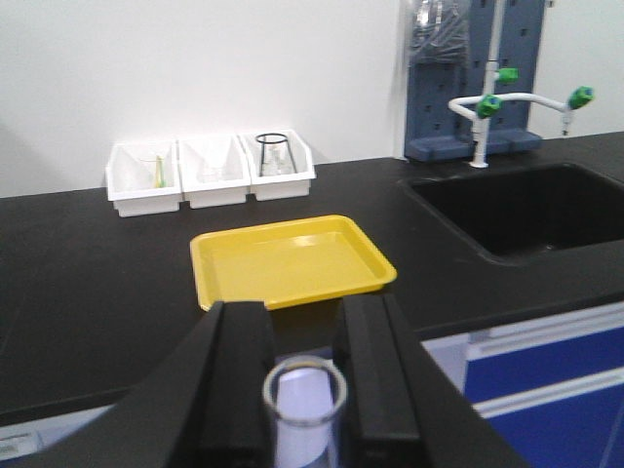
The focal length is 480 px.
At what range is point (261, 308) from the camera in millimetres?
118

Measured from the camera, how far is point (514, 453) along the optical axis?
0.232 feet

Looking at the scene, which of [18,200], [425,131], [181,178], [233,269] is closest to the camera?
[233,269]

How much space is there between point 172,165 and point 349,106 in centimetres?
53.0

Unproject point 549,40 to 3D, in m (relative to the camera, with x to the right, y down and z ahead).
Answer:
(0.737, -0.517, 1.445)

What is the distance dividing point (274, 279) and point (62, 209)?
616 mm

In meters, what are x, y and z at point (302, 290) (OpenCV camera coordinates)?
(0.002, 0.133, 0.838)

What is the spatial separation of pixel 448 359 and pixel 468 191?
62.4 cm

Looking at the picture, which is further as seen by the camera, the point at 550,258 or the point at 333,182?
the point at 333,182

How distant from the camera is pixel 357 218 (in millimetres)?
1086

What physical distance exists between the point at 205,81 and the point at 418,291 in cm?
76.8

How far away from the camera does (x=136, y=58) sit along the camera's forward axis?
1175 mm

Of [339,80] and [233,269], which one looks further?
[339,80]

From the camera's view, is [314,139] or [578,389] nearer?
[578,389]

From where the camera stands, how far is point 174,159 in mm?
1131

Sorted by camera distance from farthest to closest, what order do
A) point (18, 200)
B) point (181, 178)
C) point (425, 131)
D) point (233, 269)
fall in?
1. point (425, 131)
2. point (18, 200)
3. point (181, 178)
4. point (233, 269)

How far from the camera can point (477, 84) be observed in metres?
1.411

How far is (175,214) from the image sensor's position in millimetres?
1118

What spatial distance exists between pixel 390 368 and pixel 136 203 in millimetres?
1082

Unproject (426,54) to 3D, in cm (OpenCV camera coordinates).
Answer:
(32.3, -41.4, 125.3)

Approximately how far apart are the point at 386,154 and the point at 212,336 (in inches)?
55.20

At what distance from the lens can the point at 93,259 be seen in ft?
3.092

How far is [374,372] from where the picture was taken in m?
0.093
